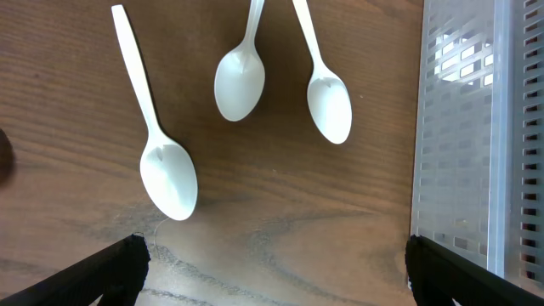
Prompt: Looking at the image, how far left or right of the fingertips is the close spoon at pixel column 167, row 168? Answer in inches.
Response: left 3.0

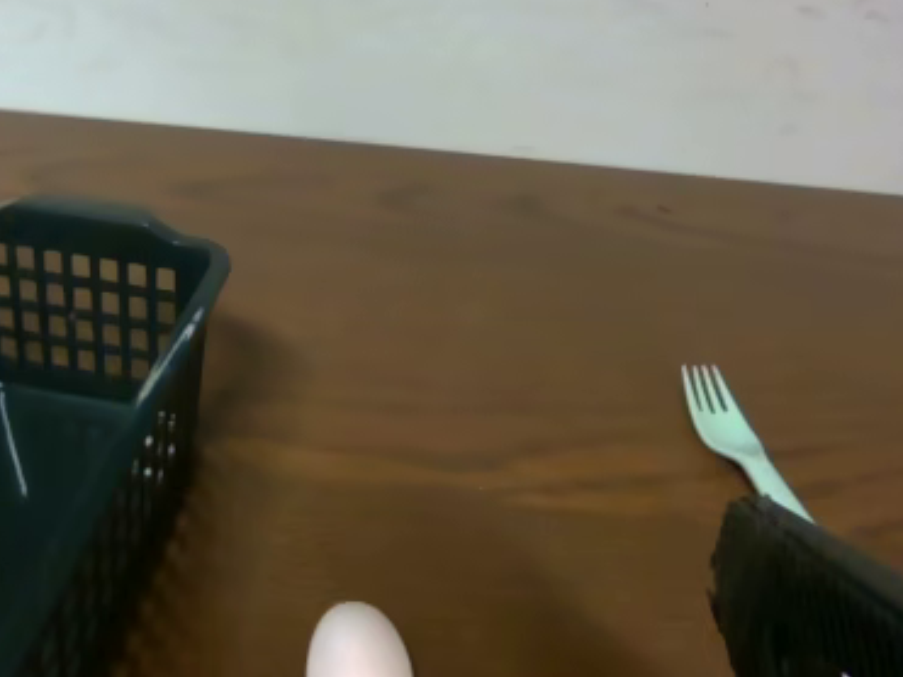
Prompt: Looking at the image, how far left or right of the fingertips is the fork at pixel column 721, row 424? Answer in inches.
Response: right 7.0

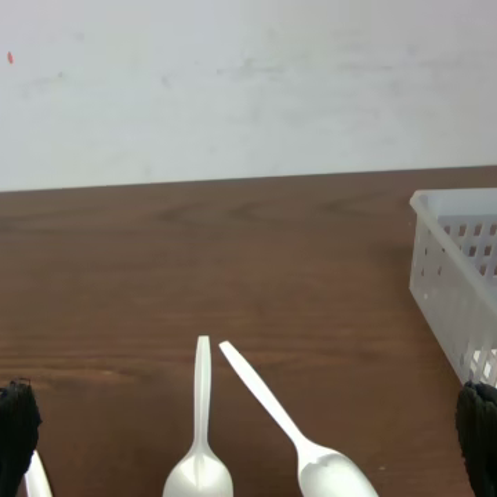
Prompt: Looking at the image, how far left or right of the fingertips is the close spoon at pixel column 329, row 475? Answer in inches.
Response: right 1.9

